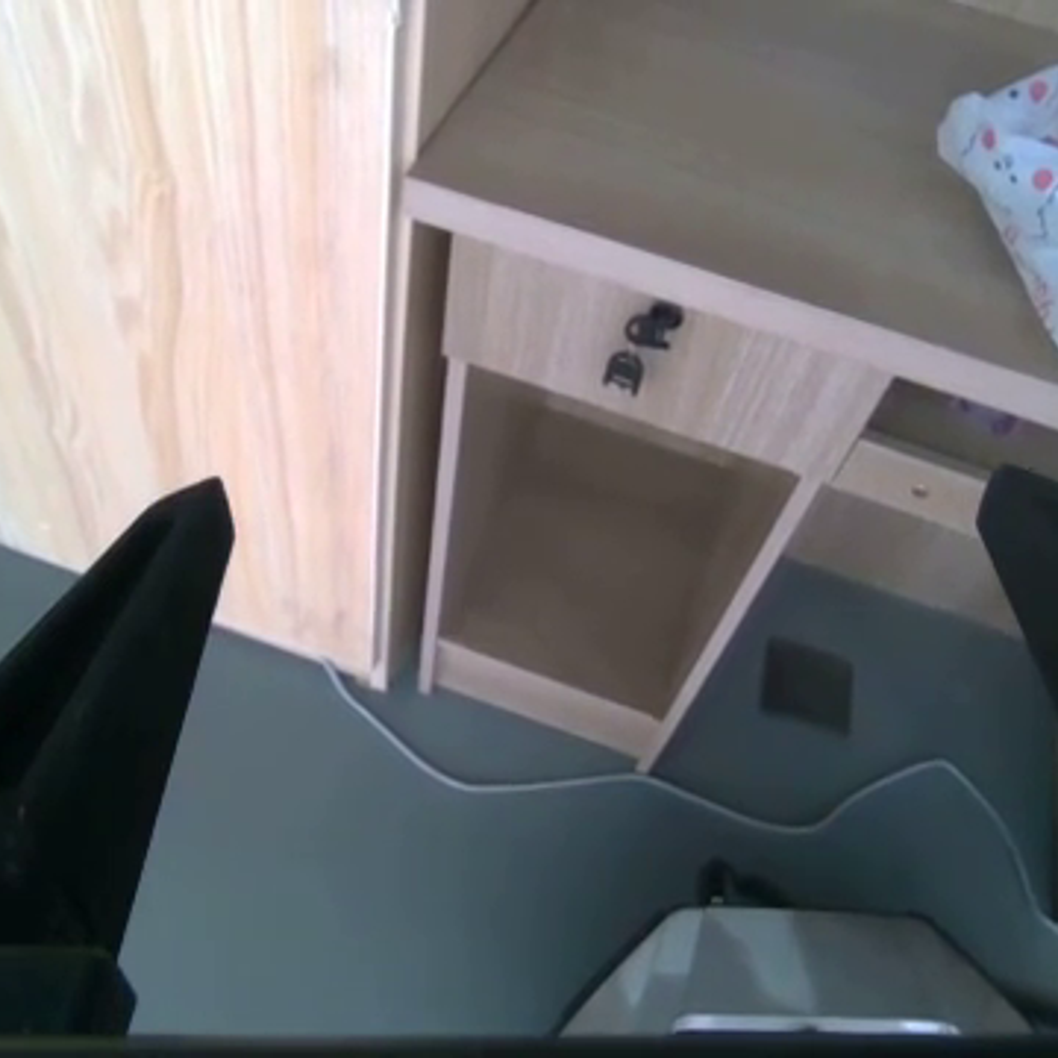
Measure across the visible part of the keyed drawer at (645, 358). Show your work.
Real size ≈ 26.1 cm
Edge pixels: (451, 294), (830, 420)
Apparent size = √((830 − 451)² + (420 − 294)²) = 399 px
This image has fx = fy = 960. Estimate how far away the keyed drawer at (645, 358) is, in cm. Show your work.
Depth = focal length × real size ÷ apparent size = 960 × 26.1 ÷ 399 = 62.8 cm
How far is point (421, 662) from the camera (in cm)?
105.2
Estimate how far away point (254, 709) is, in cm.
108.0
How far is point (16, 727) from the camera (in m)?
0.09
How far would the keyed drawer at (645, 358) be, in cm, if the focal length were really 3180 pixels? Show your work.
Depth = focal length × real size ÷ apparent size = 3180 × 26.1 ÷ 399 = 208.0 cm
